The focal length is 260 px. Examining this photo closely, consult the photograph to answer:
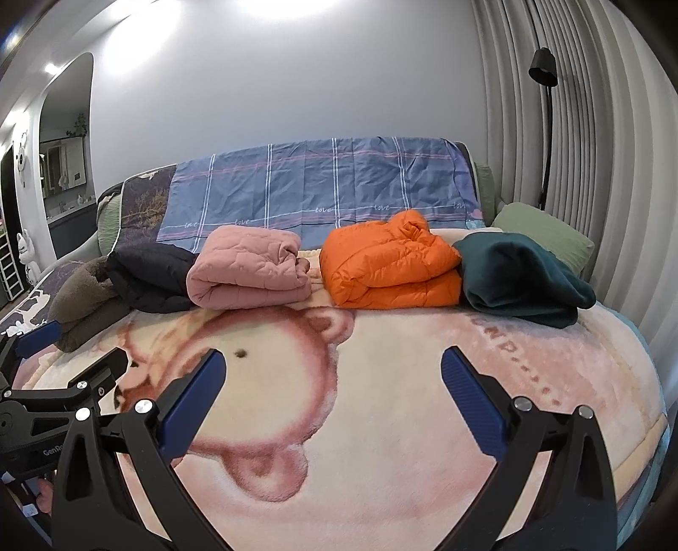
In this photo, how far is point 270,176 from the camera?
3.638 feet

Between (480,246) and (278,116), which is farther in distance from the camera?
(278,116)

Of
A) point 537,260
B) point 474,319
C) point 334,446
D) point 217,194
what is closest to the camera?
point 334,446

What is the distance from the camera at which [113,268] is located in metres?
0.375

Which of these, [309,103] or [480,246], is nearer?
[480,246]

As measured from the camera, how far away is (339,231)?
0.642m

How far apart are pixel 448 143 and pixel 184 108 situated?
147.5 centimetres

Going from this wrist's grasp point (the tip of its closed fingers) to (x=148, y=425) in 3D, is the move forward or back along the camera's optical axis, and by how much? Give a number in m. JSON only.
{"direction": "back", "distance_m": 0.075}

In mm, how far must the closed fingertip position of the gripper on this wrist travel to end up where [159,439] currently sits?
94

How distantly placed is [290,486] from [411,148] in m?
1.299

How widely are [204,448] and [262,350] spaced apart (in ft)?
0.525

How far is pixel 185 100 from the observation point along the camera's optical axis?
106.5 centimetres

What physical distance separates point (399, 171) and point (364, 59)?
723 mm

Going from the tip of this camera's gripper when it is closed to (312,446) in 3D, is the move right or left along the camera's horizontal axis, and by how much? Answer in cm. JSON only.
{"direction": "left", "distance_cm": 2.5}

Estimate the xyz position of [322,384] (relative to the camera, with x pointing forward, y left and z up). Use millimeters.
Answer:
(279, 16, -122)

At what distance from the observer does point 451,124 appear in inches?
47.99

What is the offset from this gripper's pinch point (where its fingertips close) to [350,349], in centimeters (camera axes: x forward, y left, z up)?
(19.6, -1.6, -5.7)

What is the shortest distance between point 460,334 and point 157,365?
0.454 metres

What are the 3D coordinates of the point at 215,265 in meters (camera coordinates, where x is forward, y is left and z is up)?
(0.388, 0.195, 0.018)

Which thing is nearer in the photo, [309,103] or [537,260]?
[537,260]

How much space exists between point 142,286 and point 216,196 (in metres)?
0.816

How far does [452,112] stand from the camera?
119.1 cm

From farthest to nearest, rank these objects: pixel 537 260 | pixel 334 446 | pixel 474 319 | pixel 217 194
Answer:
pixel 217 194 → pixel 474 319 → pixel 537 260 → pixel 334 446

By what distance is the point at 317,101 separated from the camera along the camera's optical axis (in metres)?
1.142

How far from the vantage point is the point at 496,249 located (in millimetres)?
334

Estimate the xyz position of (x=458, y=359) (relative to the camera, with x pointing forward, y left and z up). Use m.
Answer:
(0.097, -0.051, -0.035)

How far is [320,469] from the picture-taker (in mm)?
189
